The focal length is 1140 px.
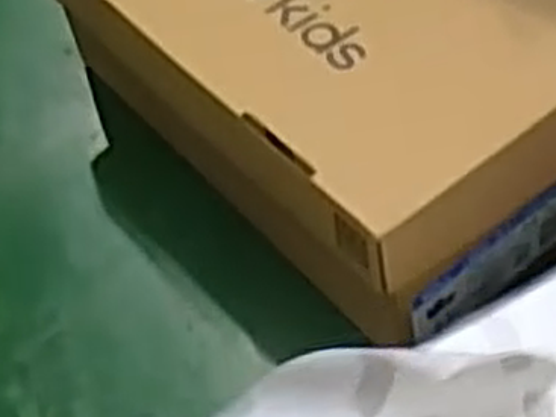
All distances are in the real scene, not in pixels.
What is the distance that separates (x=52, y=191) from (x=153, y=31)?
138 millimetres

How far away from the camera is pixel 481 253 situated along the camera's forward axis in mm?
514

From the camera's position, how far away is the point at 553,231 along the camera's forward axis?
1.806 ft

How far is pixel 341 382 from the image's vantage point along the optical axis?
1.363ft

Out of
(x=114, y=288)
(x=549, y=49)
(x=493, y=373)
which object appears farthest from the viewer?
(x=114, y=288)

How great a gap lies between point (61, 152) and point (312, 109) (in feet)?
0.651

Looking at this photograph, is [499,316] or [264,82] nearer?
[499,316]

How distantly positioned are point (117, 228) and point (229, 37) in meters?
0.138

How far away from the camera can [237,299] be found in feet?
1.893

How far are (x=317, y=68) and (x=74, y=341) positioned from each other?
184mm

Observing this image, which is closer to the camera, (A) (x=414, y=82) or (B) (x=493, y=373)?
(B) (x=493, y=373)

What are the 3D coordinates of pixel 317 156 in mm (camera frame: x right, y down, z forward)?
(16, -21, 470)

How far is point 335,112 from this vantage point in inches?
19.06

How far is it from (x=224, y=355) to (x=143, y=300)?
0.052 meters

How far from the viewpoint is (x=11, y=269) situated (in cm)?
59.5

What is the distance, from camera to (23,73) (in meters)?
0.679

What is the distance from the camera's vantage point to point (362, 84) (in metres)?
0.493

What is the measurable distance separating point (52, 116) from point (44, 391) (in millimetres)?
170

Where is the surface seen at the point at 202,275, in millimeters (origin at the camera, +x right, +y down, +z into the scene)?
(-38, 33, 584)

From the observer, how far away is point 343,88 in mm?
492

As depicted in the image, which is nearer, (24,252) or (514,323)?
(514,323)

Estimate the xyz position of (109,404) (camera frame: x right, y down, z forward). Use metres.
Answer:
(-0.078, 0.091, 0.548)

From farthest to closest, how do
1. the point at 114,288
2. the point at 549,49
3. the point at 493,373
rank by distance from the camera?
1. the point at 114,288
2. the point at 549,49
3. the point at 493,373
